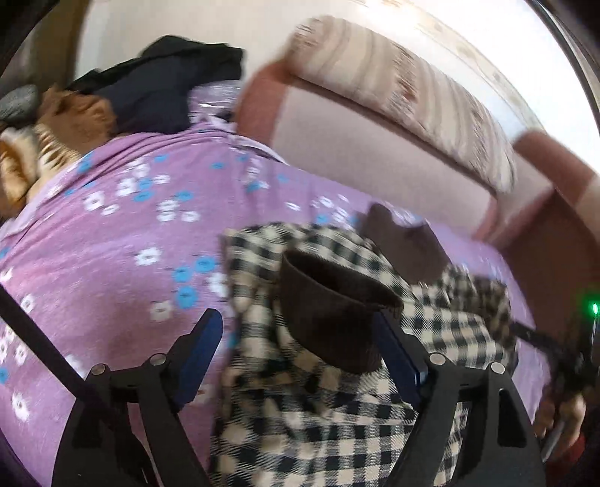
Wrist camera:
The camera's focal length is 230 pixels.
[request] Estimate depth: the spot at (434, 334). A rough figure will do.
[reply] Approximately 8 inches.
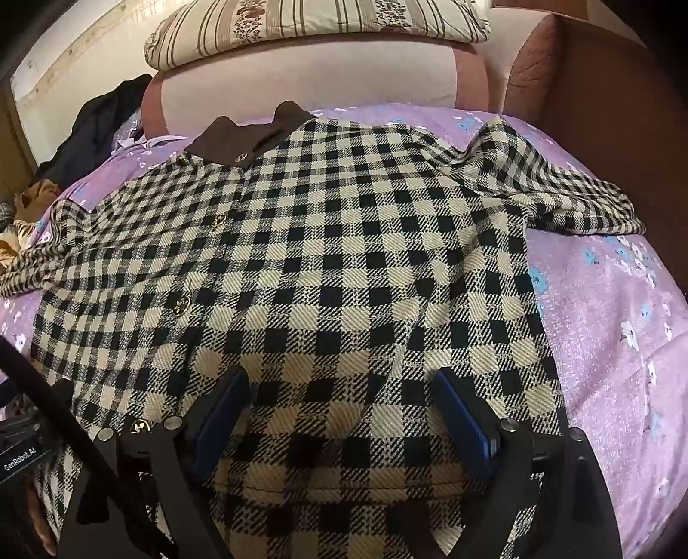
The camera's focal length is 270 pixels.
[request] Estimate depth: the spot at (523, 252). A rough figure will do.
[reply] Approximately 6 inches.
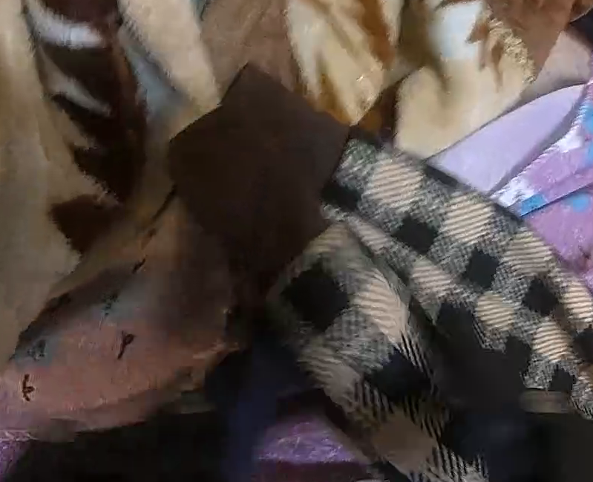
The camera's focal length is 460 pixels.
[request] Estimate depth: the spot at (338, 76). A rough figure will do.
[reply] Approximately 6 inches.
